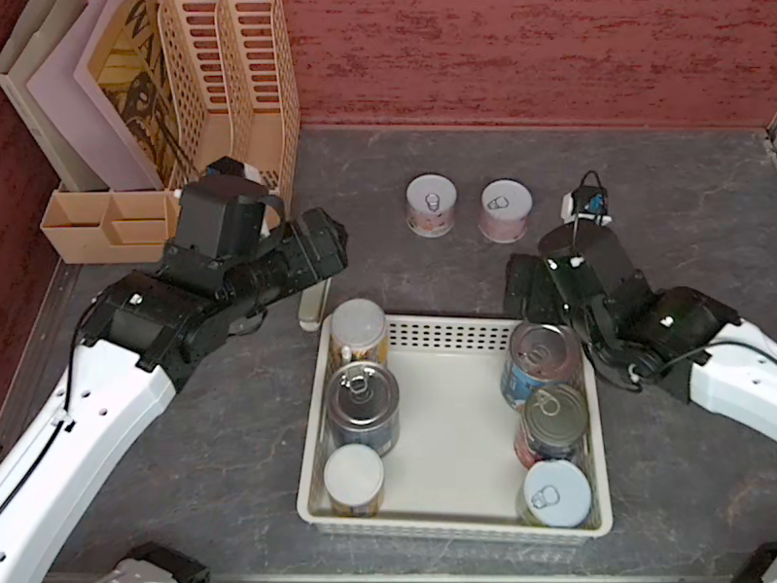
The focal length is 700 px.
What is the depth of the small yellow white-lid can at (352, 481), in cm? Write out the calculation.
Opposite edges: (352, 444), (352, 518)
Real size: about 7.9 cm
Apparent size = 518 - 444 = 74 px
Depth = focal length * real size / apparent size = 700 * 7.9 / 74 = 74.7 cm
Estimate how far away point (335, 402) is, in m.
0.812
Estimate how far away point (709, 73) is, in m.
1.181
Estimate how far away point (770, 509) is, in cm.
84.2
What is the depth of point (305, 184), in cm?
116.0
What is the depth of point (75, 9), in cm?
97.7
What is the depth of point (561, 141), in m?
1.228
